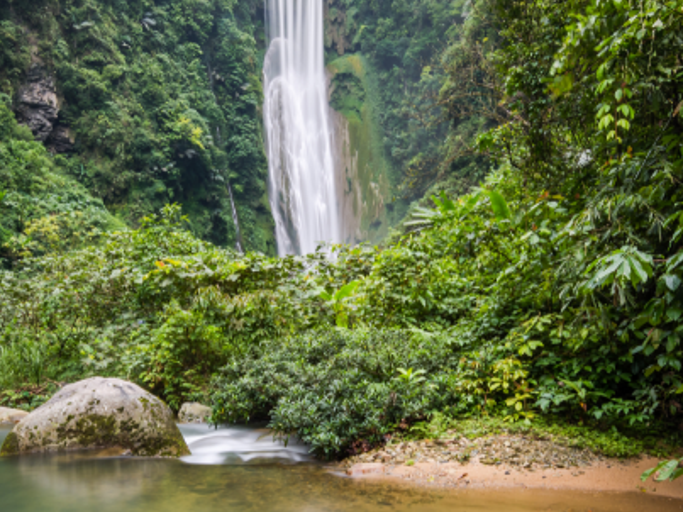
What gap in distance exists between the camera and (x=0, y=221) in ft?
56.7

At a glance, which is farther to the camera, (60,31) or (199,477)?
(60,31)

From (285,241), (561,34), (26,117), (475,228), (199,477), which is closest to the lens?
(199,477)

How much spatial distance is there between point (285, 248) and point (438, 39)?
738 inches

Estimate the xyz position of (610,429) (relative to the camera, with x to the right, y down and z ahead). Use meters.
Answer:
(2.18, 1.41, 4.45)

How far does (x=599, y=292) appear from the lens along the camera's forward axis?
12.4 ft

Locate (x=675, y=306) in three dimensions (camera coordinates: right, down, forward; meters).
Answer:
(1.73, 0.26, 2.84)

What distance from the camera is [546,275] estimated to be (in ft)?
15.4

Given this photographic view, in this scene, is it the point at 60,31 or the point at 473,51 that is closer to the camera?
the point at 473,51

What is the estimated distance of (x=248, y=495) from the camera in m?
3.92

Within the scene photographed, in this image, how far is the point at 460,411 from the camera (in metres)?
4.93

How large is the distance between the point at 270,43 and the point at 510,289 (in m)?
39.7

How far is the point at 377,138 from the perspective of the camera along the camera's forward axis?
40.5m

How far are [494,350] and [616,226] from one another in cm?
183

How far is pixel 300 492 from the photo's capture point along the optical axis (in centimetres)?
395

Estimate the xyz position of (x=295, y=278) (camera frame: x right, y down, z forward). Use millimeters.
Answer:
(-683, 328, 7513)

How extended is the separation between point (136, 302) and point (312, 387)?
14.4 feet

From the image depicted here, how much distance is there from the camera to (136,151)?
1001 inches

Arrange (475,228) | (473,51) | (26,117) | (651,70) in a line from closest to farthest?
1. (651,70)
2. (475,228)
3. (473,51)
4. (26,117)

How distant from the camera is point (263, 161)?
110 ft

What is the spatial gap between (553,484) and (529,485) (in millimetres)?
166

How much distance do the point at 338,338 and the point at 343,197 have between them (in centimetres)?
3165

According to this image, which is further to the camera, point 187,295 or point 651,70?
point 187,295
